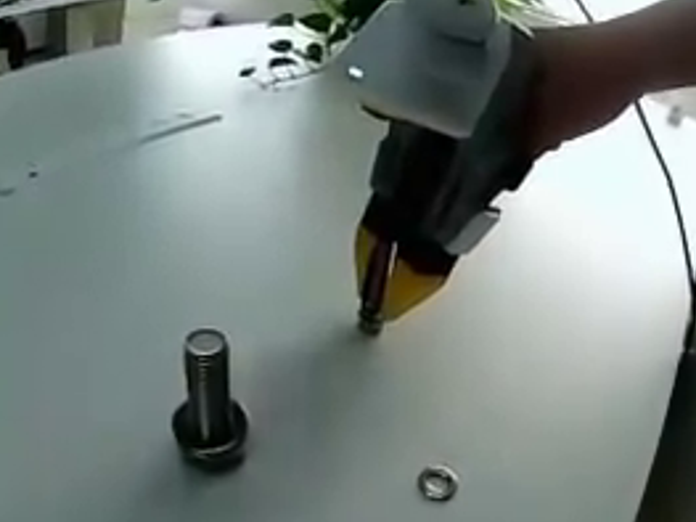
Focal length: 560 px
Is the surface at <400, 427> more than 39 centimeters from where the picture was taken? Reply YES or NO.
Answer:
NO
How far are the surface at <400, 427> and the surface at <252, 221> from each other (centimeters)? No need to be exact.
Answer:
24
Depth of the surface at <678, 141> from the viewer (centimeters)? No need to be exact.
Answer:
124
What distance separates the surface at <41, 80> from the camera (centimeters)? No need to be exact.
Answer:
86
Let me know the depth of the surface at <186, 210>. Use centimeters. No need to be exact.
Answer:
47
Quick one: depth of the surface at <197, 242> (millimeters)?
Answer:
424
